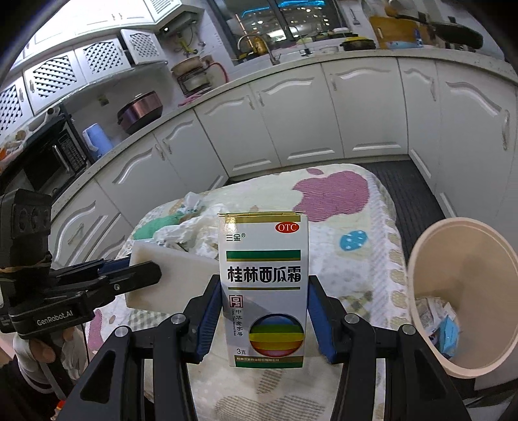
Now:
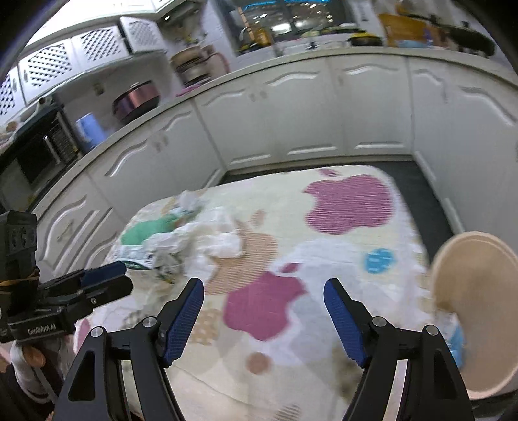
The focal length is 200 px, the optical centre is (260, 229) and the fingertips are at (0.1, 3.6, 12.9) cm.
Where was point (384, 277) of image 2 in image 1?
[357, 253]
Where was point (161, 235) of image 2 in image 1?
[170, 227]
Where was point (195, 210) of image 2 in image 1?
[199, 209]
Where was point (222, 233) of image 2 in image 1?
[222, 224]
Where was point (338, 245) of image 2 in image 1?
[318, 230]
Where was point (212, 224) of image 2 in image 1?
[214, 218]
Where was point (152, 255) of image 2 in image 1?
[163, 244]
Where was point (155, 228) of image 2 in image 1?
[164, 223]
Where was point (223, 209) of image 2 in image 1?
[223, 206]
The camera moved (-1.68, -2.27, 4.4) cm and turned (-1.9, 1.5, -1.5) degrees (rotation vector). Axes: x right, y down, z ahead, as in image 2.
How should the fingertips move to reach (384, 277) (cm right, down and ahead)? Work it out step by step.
Same point in image 1: (357, 253)
Lens distortion: too large to triangulate
Depth by eye ≈ 15.8 cm
Right of the camera ≈ 11.7 cm
Down from the camera ≈ 4.5 cm
Offset = (right, down, depth) − fingertips = (11.7, 4.5, 15.8) − (0.1, 3.6, 12.9) = (11.6, 0.9, 2.9) cm
Between the fingers? no
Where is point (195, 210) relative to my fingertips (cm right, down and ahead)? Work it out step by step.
Same point in image 1: (199, 209)
Lens distortion: too large to triangulate
Depth by eye ≈ 33.9 cm
Right of the camera ≈ -11.5 cm
Down from the camera ≈ -3.5 cm
Offset = (right, down, depth) − fingertips = (-11.5, -3.5, 33.9) − (0.1, 3.6, 12.9) = (-11.6, -7.1, 21.0) cm
Between the fingers? no
